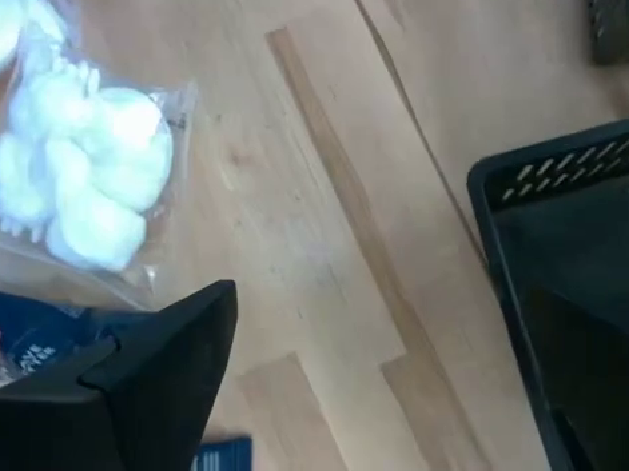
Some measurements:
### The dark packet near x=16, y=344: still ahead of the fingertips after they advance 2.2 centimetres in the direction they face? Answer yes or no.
yes

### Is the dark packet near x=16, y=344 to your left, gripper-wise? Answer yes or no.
yes

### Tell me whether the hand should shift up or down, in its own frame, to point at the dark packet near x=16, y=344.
down

